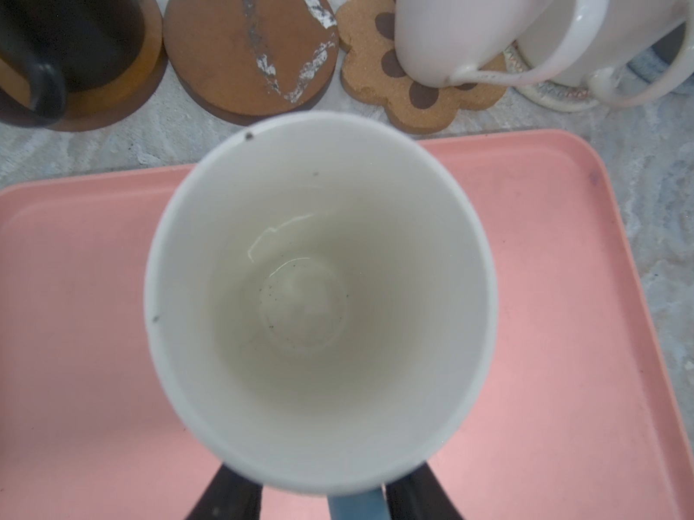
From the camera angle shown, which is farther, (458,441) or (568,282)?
(568,282)

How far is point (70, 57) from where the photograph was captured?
0.449 feet

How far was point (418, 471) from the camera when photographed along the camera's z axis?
2.78 inches

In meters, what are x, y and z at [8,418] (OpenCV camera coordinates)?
(-0.170, 0.074, 0.129)

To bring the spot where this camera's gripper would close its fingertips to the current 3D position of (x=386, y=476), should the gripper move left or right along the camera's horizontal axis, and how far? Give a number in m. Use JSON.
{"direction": "right", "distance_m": 0.017}

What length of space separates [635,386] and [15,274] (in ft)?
1.202

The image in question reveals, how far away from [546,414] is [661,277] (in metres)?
0.123

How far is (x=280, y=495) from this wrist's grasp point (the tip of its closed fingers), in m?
0.088

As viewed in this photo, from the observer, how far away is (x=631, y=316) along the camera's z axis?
205 mm

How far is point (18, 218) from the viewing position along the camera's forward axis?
0.469 ft

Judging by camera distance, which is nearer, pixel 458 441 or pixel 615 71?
pixel 458 441

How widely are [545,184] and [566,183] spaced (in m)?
0.016

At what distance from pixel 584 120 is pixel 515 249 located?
113mm

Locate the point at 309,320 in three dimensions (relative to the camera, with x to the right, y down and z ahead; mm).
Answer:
(-22, 31, 160)

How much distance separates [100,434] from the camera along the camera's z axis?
5.34 inches

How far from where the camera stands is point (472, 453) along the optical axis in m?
0.172

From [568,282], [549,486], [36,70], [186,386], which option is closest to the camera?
[186,386]

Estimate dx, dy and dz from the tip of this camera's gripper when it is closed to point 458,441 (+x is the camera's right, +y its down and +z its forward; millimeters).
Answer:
(71, 45, 77)

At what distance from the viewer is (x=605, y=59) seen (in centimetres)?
20.0

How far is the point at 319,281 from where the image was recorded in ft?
0.536

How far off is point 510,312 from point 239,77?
215mm

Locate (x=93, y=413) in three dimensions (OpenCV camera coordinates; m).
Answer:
(-0.131, 0.074, 0.137)

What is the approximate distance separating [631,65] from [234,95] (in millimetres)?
292

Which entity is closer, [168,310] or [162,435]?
[168,310]

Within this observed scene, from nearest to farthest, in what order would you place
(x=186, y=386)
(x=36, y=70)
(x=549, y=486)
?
(x=186, y=386) → (x=36, y=70) → (x=549, y=486)

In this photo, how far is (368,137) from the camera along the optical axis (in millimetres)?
76

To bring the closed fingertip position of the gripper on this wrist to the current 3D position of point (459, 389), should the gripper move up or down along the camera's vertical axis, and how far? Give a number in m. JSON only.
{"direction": "up", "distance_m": 0.022}
